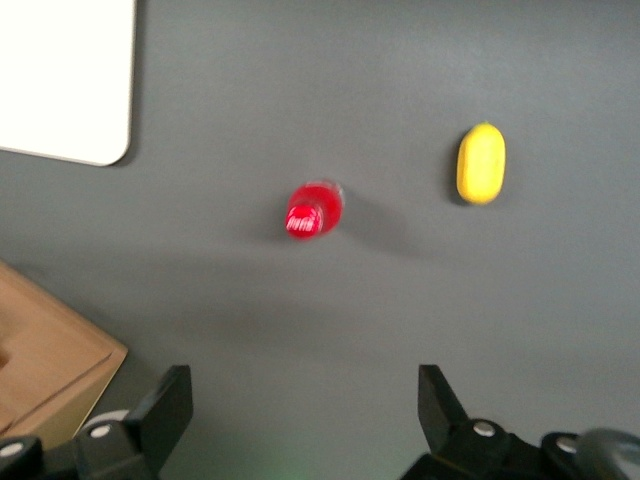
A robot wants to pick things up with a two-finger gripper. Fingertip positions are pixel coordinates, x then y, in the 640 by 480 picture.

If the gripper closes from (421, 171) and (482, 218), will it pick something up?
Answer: No

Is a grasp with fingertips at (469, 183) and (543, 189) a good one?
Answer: No

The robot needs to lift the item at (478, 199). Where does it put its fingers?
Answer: [[445, 139], [508, 187]]

